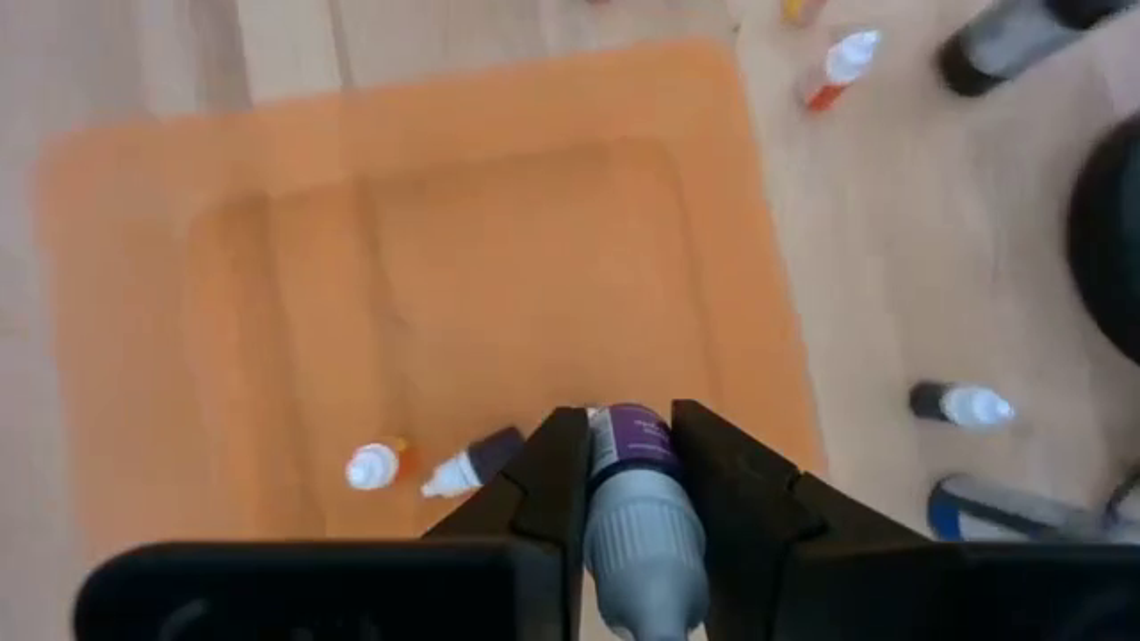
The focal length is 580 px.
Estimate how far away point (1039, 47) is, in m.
0.248
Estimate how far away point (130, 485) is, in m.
0.250
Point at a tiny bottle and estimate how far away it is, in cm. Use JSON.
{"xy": [968, 406], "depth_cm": 24.1}
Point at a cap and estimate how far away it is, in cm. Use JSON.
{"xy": [374, 463], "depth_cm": 22.5}
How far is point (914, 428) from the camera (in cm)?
27.9
